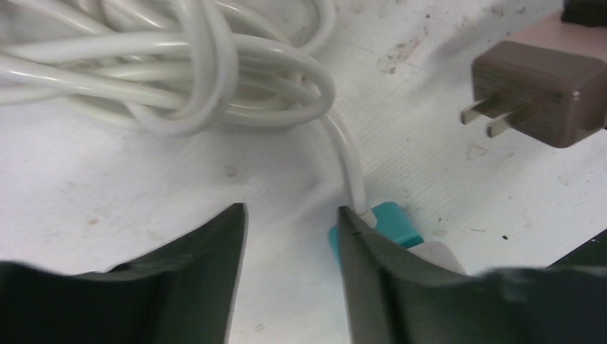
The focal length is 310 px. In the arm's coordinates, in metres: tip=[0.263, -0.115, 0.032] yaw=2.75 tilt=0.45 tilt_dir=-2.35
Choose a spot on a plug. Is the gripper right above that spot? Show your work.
Plug: pixel (540, 73)
Going straight down, the gripper lands at: (284, 186)
Gap right in the image ≈ 0.073 m
Gap up in the image ≈ 0.068 m
Image right, in the arm's axes = (cos(yaw), sin(yaw)) = (cos(2.75), sin(2.75)) = (-0.924, 0.382)
Image up, in the arm's axes = (-sin(yaw), cos(yaw)) = (-0.382, -0.924)
Move = gap right × image right + gap up × image up = 0.073 × (-0.924, 0.382) + 0.068 × (-0.382, -0.924) = (-0.093, -0.035) m
New position = tip + move = (0.263, -0.115) + (-0.093, -0.035) = (0.170, -0.150) m
Distance to move = √((-0.093)² + (-0.035)²) = 0.099 m
Lined up (within 0.02 m)? 0.099 ≥ 0.02, so no
